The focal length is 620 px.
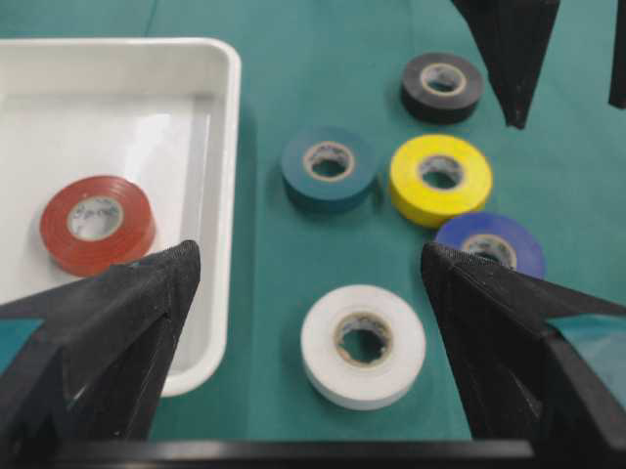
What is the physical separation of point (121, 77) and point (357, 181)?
0.22m

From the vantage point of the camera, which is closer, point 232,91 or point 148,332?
point 148,332

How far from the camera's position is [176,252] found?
14.7cm

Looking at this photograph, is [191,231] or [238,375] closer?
[238,375]

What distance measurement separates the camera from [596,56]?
562 mm

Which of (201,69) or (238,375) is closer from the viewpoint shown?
(238,375)

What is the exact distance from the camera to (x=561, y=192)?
47.5 centimetres

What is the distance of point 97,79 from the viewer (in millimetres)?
515

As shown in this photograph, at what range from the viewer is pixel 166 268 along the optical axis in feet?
0.45

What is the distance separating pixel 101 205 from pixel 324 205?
0.16 metres

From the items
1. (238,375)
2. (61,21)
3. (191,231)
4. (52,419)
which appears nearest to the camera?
(52,419)

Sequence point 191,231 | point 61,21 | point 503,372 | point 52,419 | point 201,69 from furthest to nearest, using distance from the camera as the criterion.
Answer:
point 61,21
point 201,69
point 191,231
point 503,372
point 52,419

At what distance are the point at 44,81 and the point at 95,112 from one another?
0.167ft

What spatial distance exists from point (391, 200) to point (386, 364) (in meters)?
0.14

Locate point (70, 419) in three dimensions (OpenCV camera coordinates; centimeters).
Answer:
(-3.5, 2.9, 9.3)

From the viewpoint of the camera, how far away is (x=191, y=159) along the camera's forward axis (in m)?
0.49

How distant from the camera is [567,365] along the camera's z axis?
0.09 metres

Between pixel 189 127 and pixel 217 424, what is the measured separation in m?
0.24

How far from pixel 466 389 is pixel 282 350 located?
274 millimetres

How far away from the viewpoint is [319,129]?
1.580ft

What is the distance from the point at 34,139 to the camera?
19.49 inches

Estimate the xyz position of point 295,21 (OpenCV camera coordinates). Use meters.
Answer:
(-0.008, -0.195, 0.581)

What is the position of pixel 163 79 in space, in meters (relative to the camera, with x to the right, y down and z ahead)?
(-0.117, -0.125, 0.517)
